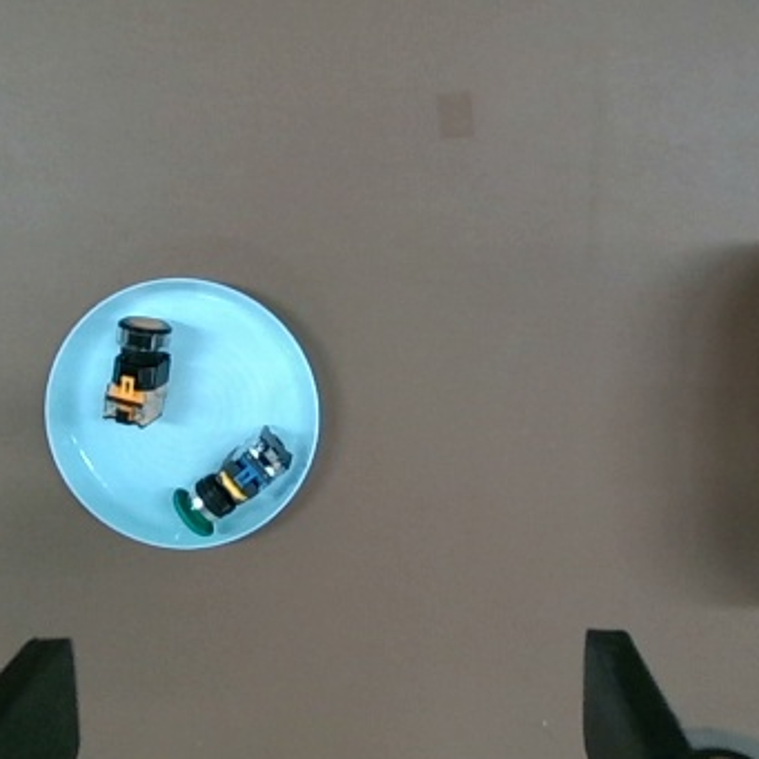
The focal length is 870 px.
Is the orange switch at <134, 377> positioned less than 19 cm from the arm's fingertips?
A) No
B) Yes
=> A
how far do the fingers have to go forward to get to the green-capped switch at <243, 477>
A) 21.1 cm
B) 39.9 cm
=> B
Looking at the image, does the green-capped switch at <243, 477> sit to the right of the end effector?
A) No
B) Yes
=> A
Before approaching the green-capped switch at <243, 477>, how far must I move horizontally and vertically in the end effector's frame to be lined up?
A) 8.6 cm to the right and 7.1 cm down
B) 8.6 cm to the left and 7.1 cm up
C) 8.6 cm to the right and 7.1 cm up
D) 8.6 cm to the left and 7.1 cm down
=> D
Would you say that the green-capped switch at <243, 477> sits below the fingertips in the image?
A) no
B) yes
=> A
